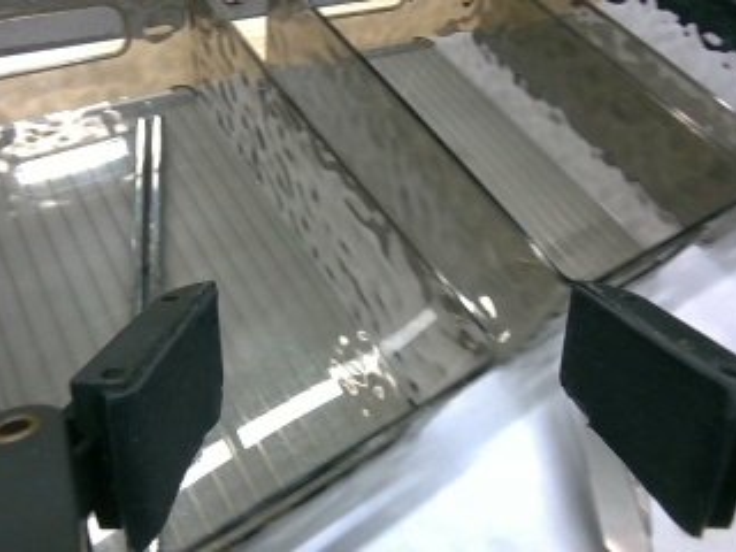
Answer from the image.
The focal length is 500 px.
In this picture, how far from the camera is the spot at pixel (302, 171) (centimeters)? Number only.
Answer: 23
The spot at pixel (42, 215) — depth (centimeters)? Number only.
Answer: 24
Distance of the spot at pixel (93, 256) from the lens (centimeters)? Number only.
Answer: 24
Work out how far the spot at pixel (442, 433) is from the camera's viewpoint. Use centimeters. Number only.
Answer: 22
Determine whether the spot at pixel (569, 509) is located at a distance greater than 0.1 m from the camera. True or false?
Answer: true
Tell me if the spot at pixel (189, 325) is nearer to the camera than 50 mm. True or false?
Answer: false
